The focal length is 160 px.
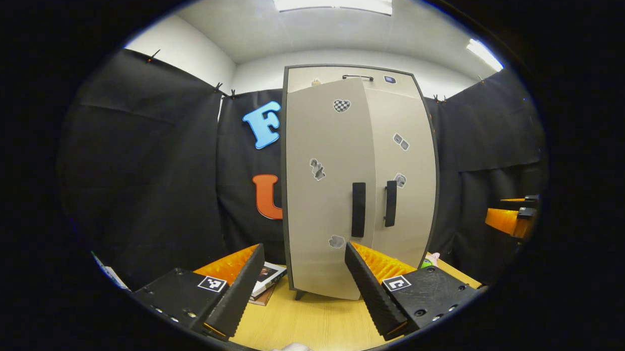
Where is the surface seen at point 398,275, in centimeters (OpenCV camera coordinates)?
(5.9, 7.6, 7.7)

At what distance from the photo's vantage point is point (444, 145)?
34.49 inches

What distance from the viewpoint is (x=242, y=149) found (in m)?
0.979

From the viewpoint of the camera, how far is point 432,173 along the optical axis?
0.388 meters

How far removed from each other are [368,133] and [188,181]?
3.018 feet

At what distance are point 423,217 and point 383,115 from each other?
361mm

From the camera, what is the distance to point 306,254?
421 millimetres

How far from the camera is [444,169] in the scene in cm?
86.8

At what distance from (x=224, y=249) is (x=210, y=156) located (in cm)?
72.5

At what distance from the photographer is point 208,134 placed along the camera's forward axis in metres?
0.851

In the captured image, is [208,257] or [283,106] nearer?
[283,106]

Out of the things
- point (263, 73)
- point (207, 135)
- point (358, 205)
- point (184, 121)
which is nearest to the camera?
point (358, 205)

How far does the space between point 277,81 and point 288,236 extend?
164.1 cm

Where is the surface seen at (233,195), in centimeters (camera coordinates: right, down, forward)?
(-52.1, 14.7, 95.8)

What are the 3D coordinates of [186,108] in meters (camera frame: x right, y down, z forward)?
(-0.737, -0.458, 0.649)

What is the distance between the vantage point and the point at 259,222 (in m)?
0.960

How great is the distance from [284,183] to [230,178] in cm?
69.1

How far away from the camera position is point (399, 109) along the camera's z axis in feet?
1.277

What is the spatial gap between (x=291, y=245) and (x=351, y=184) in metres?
0.276

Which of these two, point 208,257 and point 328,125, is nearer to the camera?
point 328,125

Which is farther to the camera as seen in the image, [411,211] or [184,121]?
[184,121]

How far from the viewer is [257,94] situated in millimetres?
986

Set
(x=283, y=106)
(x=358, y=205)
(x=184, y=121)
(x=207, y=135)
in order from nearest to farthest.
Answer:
(x=358, y=205)
(x=283, y=106)
(x=184, y=121)
(x=207, y=135)
